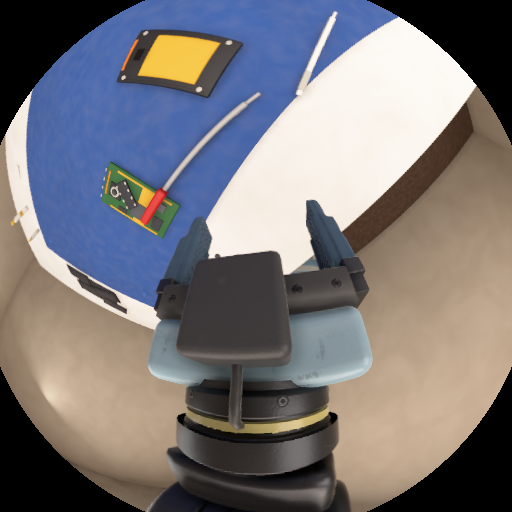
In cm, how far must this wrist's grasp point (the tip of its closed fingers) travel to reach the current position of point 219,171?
26.6

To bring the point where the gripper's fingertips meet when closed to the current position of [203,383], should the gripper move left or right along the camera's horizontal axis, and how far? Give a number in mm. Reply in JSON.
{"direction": "left", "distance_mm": 19}

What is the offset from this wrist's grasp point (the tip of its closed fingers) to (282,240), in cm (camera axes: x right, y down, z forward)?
(8.2, -1.3, 35.7)

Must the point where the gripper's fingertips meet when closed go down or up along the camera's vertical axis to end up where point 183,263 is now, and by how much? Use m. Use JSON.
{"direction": "down", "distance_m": 0.039}

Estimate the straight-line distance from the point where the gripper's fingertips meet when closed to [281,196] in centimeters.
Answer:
28.5

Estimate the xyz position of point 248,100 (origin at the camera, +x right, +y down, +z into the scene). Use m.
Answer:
(-0.015, -0.303, 0.228)

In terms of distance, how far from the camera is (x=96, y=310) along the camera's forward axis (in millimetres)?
1445

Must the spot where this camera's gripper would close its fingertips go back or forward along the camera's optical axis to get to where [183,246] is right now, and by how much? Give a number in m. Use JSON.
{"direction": "back", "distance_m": 0.034}

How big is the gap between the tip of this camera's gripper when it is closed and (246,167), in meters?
0.261

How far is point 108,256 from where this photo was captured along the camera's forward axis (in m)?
0.542

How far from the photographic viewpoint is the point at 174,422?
118.2cm

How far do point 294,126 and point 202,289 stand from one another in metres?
0.381

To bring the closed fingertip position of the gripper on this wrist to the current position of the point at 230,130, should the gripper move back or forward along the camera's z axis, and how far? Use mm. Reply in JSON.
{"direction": "forward", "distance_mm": 126}

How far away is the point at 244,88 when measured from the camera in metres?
0.213

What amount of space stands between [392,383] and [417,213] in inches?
60.01

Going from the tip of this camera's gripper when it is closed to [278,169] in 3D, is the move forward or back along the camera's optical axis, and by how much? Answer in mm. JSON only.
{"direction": "forward", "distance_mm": 200}

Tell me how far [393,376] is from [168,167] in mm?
1767

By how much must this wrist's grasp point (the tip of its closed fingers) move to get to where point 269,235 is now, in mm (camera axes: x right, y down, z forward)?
(41, -27, 343)

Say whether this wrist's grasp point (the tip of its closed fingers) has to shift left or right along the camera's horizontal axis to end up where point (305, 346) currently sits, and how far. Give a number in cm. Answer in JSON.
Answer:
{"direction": "right", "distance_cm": 1.7}

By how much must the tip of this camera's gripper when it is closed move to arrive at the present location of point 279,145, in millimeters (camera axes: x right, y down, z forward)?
(52, -209, 158)
